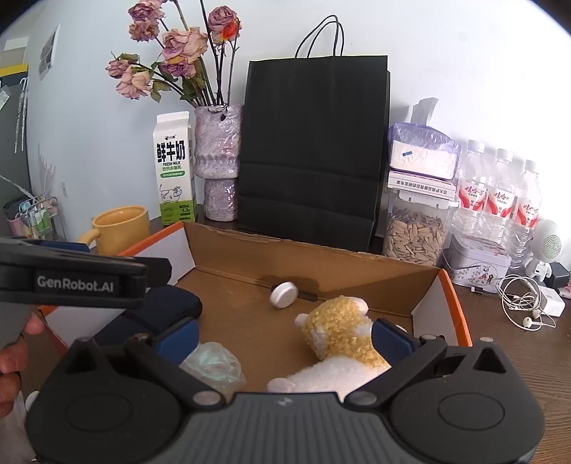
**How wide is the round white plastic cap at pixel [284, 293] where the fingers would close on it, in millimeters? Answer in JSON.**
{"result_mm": 32}

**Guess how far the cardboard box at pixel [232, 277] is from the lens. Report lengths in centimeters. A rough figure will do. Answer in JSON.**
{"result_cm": 34}

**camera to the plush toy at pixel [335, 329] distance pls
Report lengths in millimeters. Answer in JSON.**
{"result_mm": 199}

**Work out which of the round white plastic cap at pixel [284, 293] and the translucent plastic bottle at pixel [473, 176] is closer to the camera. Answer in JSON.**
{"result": "round white plastic cap"}

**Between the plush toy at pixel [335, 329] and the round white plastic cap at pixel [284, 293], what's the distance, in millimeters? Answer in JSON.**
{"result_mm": 100}

